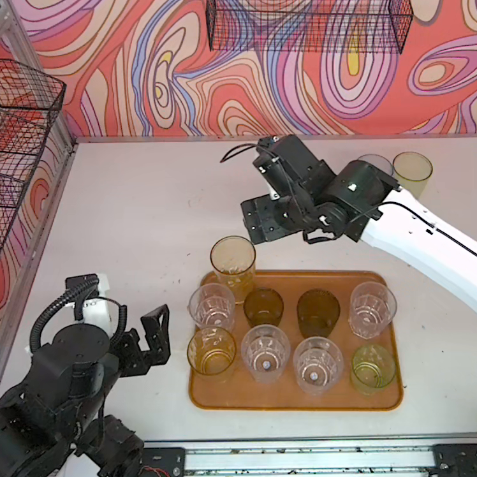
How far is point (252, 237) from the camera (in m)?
0.690
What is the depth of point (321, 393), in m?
0.826
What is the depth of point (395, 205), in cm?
48.5
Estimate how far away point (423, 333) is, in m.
0.901
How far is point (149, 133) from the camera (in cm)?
125.9
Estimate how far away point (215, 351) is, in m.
0.868
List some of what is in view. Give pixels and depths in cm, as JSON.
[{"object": "clear faceted glass", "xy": [213, 305], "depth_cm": 91.2}, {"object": "brown tall glass", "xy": [317, 310], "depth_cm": 85.6}, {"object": "yellow tall glass", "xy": [231, 256], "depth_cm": 84.1}, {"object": "brown plastic tray", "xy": [314, 354], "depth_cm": 82.3}, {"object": "yellow short plastic glass", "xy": [211, 351], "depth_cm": 87.0}, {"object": "clear faceted glass front", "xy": [265, 349], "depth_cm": 87.0}]
